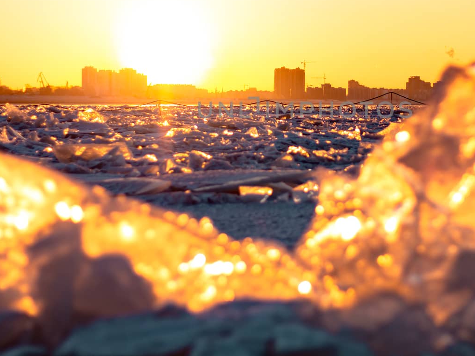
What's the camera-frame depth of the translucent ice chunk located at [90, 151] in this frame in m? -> 4.96 m
